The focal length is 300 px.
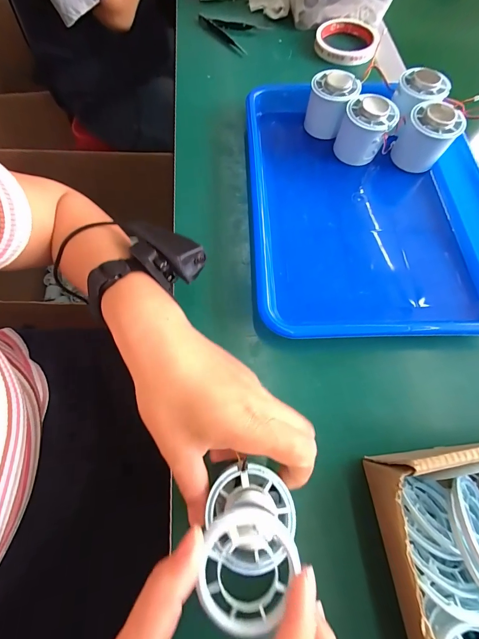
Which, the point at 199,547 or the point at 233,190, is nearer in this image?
the point at 199,547

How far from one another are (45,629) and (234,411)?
0.43 m

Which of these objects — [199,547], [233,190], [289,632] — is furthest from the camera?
[233,190]

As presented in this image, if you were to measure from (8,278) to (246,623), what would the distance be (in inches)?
44.77

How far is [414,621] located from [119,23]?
2.625ft

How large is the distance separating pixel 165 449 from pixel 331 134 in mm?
386

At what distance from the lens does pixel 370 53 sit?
0.41 meters

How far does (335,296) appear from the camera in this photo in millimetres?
301

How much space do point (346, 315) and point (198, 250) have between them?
0.509 ft

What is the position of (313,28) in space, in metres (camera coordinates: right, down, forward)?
(0.116, -0.463, 0.441)

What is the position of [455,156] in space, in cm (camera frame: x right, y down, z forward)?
(24.0, -18.7, 33.4)

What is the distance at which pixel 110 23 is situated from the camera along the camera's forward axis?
48.2cm

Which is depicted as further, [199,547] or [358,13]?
[358,13]

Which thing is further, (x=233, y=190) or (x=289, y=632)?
(x=233, y=190)

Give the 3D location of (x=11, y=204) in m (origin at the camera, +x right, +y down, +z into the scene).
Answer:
(-0.186, -0.096, 0.230)

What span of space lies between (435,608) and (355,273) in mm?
243

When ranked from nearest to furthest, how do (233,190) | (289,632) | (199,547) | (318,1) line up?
(289,632) < (199,547) < (233,190) < (318,1)

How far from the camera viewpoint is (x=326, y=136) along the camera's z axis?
0.36 meters

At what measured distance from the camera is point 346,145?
1.120ft

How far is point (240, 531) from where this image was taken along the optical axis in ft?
0.60

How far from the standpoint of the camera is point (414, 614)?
0.591 ft

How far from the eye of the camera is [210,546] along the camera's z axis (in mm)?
179

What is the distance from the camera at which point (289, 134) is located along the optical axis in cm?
39.1
